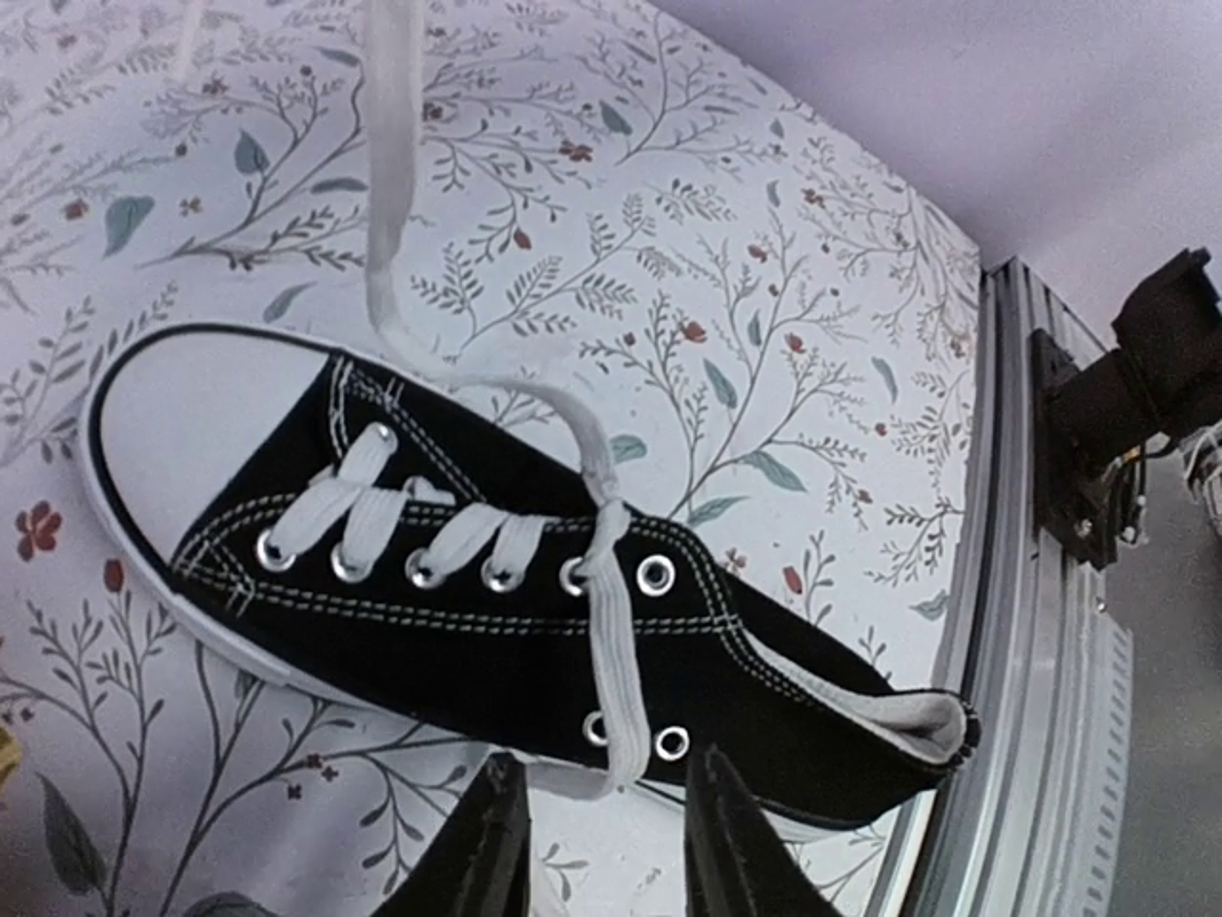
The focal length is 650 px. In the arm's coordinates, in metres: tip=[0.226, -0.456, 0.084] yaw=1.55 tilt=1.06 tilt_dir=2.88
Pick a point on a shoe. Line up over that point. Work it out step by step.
Shoe: at (363, 543)
Spot straight below the gripper: (495, 791)
Offset right in the image ≈ -0.042 m
Offset up in the image ≈ 0.047 m
Image right, in the arm's axes = (cos(yaw), sin(yaw)) = (cos(1.55), sin(1.55)) = (0.021, 1.000)
Image up, in the arm's axes = (-sin(yaw), cos(yaw)) = (-1.000, 0.021)
Move = offset right · image right + offset up · image up = -0.042 · (0.021, 1.000) + 0.047 · (-1.000, 0.021) = (-0.048, -0.041) m
Goal = tip + move = (0.226, -0.456) + (-0.048, -0.041) = (0.178, -0.497) m
Length of the move = √((-0.048)² + (-0.041)²) = 0.063 m
Already lined up (within 0.02 m)? 0.063 ≥ 0.02, so no
